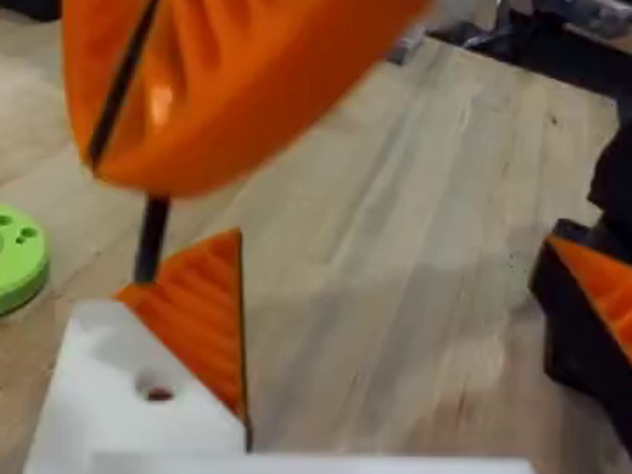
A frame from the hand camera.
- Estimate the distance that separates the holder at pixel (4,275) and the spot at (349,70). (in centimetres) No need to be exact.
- Around 31 cm, point to point.
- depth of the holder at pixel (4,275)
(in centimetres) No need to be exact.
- Estimated at 34 cm.
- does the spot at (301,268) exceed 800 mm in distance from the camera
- No
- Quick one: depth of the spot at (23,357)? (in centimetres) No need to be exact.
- Around 32 cm.
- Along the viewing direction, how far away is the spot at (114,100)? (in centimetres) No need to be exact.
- Maybe 10 cm.
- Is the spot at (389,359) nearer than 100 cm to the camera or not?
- Yes
